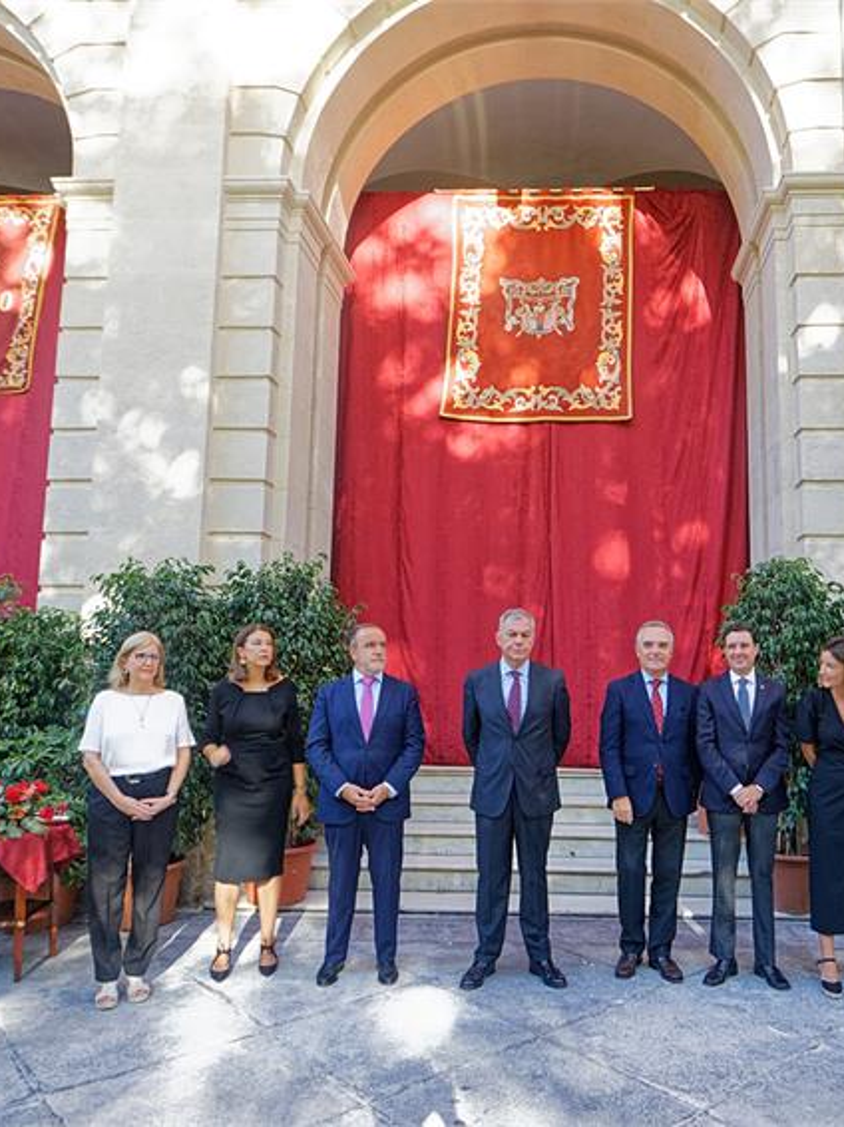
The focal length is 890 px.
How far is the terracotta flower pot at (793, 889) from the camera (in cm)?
551.2
